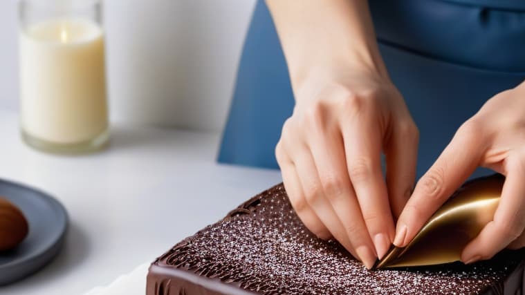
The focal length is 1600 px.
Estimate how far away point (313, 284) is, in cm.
94.7
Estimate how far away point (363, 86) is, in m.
1.016
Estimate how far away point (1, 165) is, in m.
1.335
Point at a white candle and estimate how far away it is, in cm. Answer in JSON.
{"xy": [62, 81], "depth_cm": 133.7}
